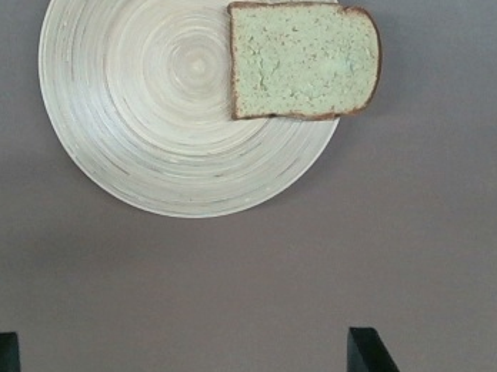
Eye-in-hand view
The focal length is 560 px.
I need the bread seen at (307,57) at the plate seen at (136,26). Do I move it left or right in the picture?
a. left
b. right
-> a
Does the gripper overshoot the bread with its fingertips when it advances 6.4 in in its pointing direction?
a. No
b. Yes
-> a
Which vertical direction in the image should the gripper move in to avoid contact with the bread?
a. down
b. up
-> a
